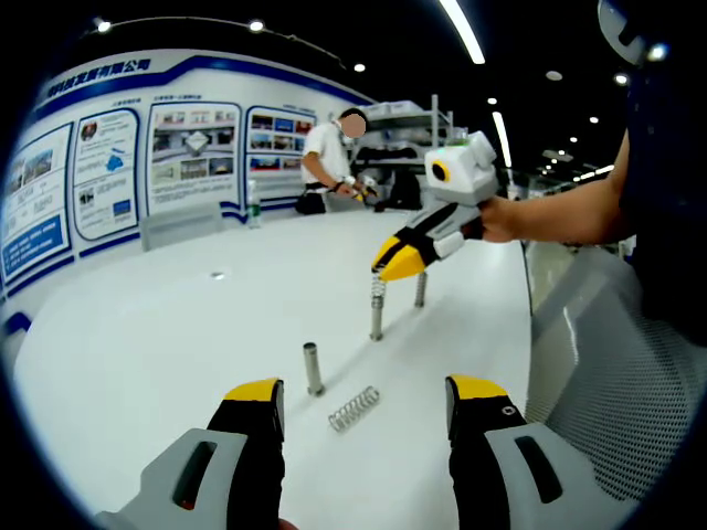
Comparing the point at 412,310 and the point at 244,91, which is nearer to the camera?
the point at 412,310

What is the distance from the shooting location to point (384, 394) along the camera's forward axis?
201mm

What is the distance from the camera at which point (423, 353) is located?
0.26 m

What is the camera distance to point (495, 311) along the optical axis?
0.34m

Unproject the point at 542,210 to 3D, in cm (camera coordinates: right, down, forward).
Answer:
(23.7, -7.9, 22.9)

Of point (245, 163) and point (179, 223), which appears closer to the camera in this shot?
point (179, 223)

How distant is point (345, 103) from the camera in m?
2.72

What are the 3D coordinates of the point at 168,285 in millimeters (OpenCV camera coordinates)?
(-433, 32, 398)

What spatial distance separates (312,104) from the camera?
2.33 meters

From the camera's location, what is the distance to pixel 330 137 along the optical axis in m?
1.42

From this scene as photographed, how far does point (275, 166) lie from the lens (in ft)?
7.48

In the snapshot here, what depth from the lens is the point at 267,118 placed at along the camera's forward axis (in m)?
1.98

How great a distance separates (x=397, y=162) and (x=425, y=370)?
8.096 feet

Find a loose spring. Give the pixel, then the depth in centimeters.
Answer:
[355,407], 17.9 centimeters

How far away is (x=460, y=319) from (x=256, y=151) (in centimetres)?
247.9

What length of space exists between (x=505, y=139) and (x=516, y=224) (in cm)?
505.1

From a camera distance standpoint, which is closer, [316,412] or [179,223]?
[316,412]

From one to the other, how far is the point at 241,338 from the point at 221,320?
2.43 inches
